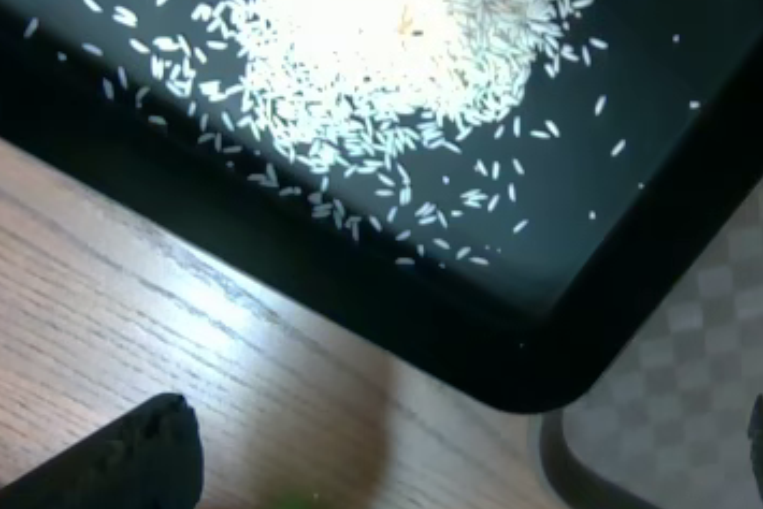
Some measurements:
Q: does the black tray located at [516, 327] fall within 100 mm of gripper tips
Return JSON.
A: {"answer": false}
